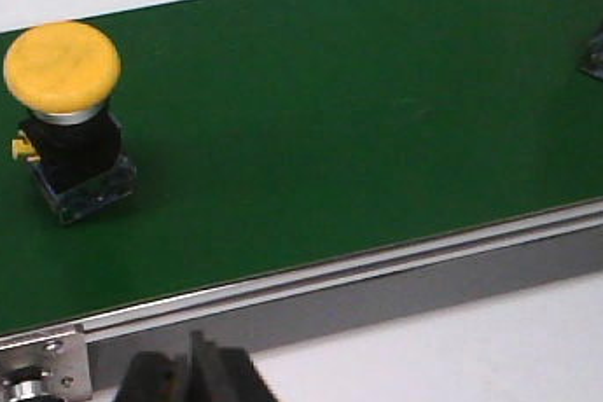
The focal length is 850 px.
1. To pick up the yellow button seen at (62,65), how wide is it across? No need to be exact. Answer in a sentence.
A gripper closing on the yellow button seen at (62,65) needs an opening of about 4 cm.
